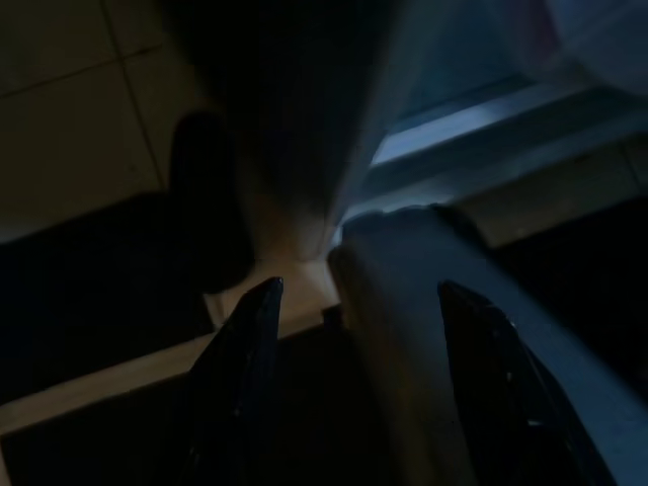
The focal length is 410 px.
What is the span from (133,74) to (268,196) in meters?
0.237

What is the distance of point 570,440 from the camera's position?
0.214 feet

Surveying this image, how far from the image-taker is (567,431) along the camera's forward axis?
67mm

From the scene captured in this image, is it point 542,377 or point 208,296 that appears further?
point 208,296

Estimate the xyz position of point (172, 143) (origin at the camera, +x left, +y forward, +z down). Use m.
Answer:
(0.187, 0.496, -0.117)

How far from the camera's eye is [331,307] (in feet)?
1.654

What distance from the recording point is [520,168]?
1.454 ft

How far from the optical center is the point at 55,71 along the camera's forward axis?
523mm

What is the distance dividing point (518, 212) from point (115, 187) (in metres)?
0.509

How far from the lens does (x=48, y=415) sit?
48.1 cm

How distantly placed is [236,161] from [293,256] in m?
0.137

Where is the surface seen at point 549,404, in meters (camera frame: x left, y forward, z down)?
(-0.039, 0.071, 0.029)

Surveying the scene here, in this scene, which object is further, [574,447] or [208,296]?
[208,296]

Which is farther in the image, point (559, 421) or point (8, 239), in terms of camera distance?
point (8, 239)

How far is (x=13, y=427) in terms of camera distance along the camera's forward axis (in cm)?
48.0

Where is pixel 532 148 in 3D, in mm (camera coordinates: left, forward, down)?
(-204, 409, -92)

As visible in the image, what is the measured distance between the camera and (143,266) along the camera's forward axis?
1.646 ft

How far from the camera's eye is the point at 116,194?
51.0 cm

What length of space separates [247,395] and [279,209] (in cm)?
44.5

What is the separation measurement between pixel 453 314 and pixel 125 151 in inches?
20.43

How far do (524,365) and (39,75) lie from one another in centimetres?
64.5
